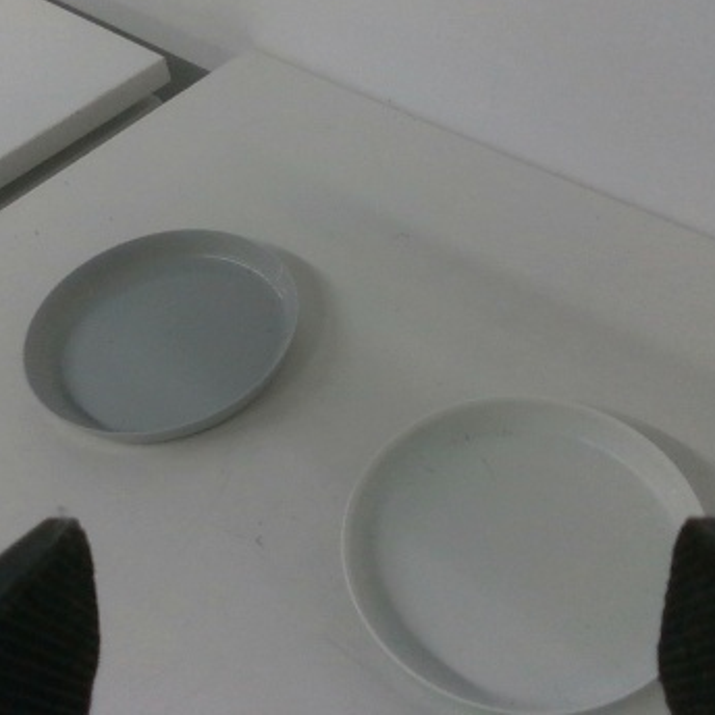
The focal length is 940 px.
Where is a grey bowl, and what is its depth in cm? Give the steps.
Pixel: (165, 331)
Opposite edges: (29, 382), (295, 293)
Span in pixels = sqrt((295 - 29)**2 + (382 - 293)**2) = 280 px
Physical span ~ 18.1 cm
Depth = focal length * physical span / span in pixels = 940 * 18.1 / 280 = 60.8 cm
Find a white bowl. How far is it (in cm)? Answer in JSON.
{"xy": [518, 549], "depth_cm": 49.4}
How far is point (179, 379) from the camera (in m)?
0.599
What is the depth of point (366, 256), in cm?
66.2
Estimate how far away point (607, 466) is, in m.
0.523
